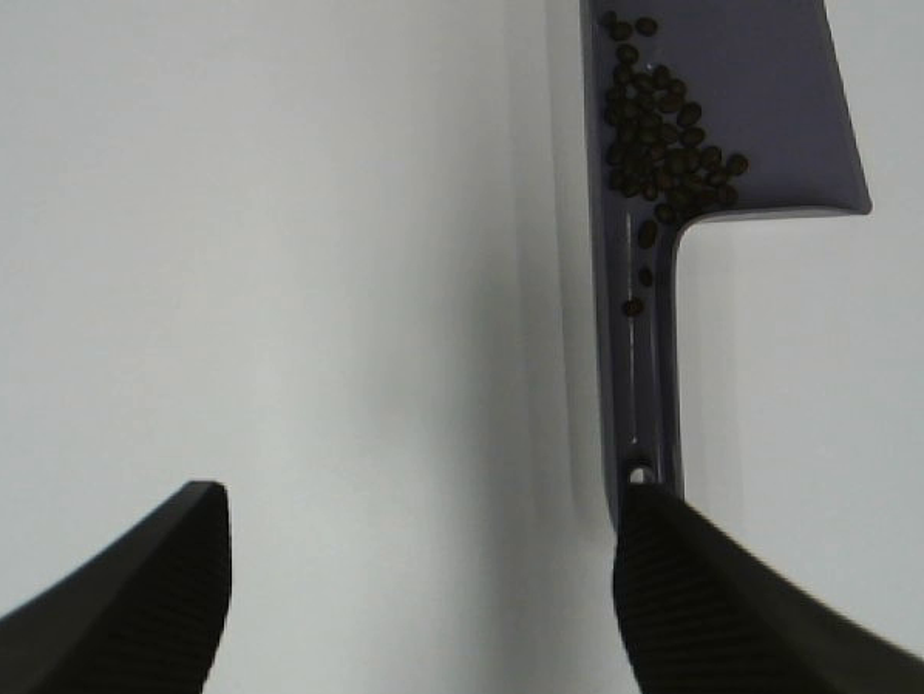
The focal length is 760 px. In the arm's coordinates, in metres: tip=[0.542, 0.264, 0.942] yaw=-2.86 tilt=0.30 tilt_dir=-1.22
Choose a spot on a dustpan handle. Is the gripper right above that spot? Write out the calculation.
Dustpan handle: at (642, 388)
Where the gripper would land: (426, 377)
Offset right in the image ≈ 0.096 m
Offset up in the image ≈ -0.003 m
Image right, in the arm's axes = (cos(yaw), sin(yaw)) = (cos(-2.86), sin(-2.86)) = (-0.961, -0.278)
Image up, in the arm's axes = (-sin(yaw), cos(yaw)) = (0.278, -0.961)
Move = offset right · image right + offset up · image up = 0.096 · (-0.961, -0.278) + (-0.003) · (0.278, -0.961) = (-0.093, -0.024) m
Goal = tip + move = (0.542, 0.264) + (-0.093, -0.024) = (0.449, 0.240) m
Length of the move = √((-0.093)² + (-0.024)²) = 0.096 m
Lined up (within 0.02 m)? 0.096 ≥ 0.02, so no
